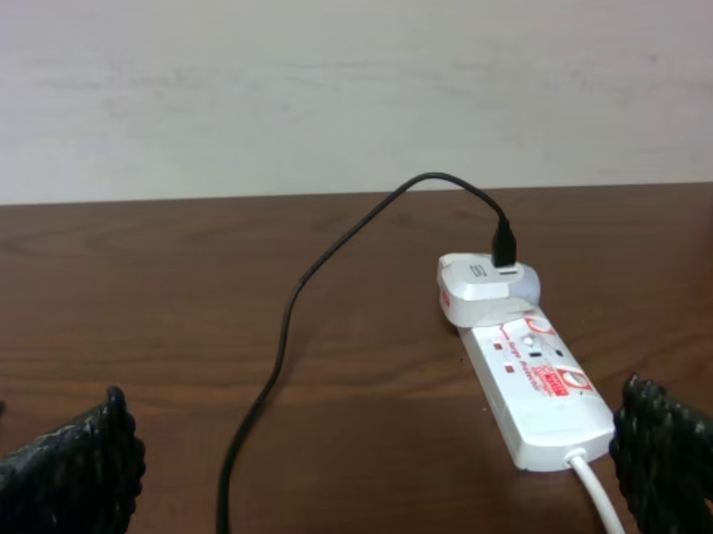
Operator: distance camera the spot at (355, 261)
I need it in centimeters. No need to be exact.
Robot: 48 cm
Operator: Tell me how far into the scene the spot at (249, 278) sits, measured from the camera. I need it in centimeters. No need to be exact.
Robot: 45 cm
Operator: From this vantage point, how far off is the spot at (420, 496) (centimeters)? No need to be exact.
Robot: 26 cm
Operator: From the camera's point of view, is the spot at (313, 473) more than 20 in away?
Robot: no
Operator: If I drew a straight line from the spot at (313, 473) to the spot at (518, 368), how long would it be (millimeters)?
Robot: 144 mm
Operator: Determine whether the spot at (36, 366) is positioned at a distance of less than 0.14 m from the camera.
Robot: no
